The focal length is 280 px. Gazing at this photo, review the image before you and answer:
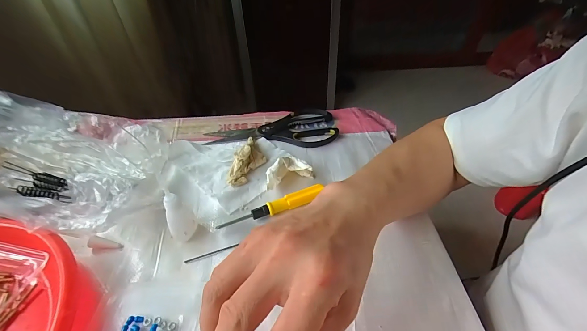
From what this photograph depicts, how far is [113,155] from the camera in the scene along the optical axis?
0.39m

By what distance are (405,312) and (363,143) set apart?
264mm

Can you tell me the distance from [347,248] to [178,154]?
35.9 centimetres

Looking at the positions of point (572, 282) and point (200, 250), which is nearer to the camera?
point (572, 282)

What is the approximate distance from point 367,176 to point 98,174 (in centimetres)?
31.2

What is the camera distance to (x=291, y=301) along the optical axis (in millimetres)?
151

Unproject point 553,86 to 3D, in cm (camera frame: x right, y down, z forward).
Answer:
(21.9, -6.6, 24.0)

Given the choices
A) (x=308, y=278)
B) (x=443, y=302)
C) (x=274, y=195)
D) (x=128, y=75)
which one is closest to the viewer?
(x=308, y=278)

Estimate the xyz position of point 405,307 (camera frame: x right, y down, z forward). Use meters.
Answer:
(0.108, 0.137, 0.273)

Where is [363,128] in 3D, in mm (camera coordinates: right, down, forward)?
(124, -65, 500)

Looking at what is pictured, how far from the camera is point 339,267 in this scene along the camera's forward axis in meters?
0.16

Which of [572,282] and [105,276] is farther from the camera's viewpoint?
[105,276]

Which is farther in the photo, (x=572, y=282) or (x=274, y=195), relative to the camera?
(x=274, y=195)

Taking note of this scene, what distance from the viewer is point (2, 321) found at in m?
0.27

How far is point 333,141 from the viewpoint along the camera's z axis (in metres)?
0.47

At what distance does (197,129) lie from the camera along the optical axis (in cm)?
50.7

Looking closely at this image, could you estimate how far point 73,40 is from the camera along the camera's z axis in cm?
91.2

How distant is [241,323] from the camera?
157 mm

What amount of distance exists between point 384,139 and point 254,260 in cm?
36.3

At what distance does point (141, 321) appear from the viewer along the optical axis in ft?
0.88

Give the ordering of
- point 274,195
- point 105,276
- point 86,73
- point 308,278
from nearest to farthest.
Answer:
1. point 308,278
2. point 105,276
3. point 274,195
4. point 86,73

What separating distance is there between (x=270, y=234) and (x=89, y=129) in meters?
0.45

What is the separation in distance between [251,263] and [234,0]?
1817 mm
